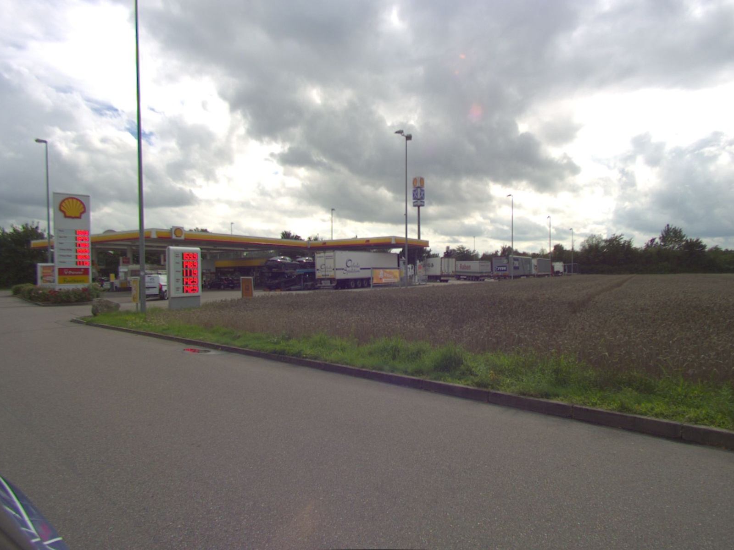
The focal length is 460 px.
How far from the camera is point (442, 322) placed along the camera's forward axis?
358 inches

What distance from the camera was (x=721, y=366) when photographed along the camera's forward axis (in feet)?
17.8

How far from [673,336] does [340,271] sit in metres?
41.9

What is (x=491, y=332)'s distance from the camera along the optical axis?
7.87 meters

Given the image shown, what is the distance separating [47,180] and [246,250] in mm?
24655

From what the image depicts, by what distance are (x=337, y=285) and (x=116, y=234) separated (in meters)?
22.2

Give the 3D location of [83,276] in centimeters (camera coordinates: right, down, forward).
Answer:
(-1919, 10, 3152)

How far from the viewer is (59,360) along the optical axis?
28.9 feet

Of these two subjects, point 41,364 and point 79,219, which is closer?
point 41,364

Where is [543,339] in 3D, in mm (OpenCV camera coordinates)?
(2835, 1014, 7283)

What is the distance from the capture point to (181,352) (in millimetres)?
9652

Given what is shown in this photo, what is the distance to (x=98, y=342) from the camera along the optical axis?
451 inches

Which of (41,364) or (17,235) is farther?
(17,235)

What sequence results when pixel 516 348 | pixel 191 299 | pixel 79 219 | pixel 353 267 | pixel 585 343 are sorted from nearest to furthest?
pixel 585 343 < pixel 516 348 < pixel 191 299 < pixel 79 219 < pixel 353 267

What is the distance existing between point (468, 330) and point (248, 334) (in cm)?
518

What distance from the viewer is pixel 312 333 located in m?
9.61

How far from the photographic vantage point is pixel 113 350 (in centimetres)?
1021

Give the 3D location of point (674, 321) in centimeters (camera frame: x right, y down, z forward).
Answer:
(509, 75, 746)

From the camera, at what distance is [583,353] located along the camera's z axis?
648 centimetres

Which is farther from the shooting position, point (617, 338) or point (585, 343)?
point (585, 343)

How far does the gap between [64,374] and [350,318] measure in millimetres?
5404

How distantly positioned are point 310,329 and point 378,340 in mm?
2224

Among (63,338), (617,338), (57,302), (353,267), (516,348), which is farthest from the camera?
(353,267)
